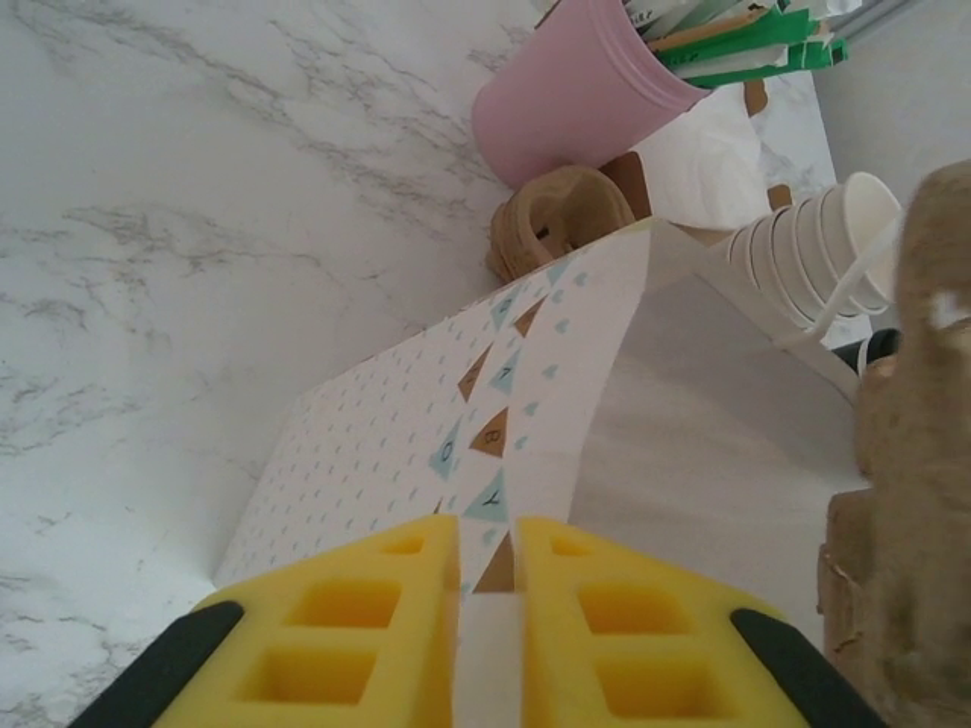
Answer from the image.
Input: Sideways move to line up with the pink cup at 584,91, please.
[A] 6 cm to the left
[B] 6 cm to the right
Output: B
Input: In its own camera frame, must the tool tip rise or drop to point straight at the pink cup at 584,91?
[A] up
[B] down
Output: A
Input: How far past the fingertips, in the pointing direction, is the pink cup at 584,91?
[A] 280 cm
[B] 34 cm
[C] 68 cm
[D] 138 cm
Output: B
